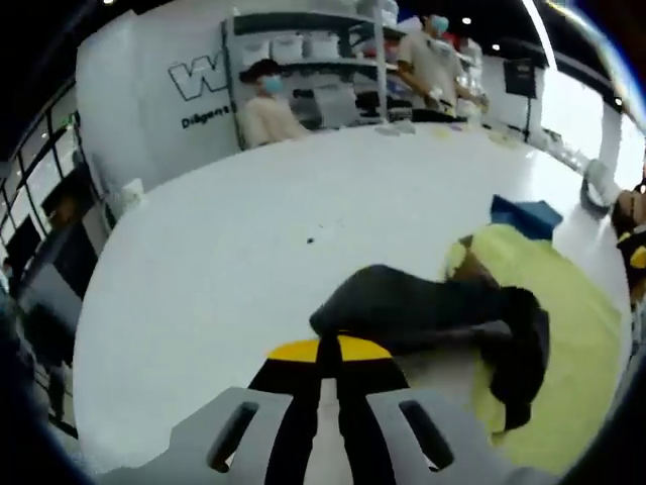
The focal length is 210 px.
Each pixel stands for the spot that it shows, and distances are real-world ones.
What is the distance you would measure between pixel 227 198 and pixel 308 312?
323 mm

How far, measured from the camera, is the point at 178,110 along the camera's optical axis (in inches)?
58.37

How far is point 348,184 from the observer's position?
1.336 feet

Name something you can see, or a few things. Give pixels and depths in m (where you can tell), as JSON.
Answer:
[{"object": "dark grey garment", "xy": [434, 313], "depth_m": 0.132}, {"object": "yellow-green sheet", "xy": [570, 323]}, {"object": "blue cloth", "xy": [525, 214]}]

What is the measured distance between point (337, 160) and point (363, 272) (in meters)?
0.43

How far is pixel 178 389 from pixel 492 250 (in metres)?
0.40

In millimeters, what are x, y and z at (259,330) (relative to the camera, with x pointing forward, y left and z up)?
(190, 67, -86)

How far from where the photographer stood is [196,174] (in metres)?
0.58

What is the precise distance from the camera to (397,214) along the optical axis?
31.8cm

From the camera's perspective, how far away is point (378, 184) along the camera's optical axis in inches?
15.80

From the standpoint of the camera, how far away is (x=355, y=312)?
0.13m

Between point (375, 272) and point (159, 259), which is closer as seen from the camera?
point (375, 272)

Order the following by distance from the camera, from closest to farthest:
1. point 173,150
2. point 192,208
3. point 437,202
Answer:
point 437,202 → point 192,208 → point 173,150

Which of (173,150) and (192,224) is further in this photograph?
(173,150)

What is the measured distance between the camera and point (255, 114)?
42.65 inches

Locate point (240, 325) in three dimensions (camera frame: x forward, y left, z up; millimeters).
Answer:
(195, 89, -85)

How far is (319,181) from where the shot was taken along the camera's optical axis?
0.43 m

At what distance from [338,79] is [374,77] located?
61.5 centimetres
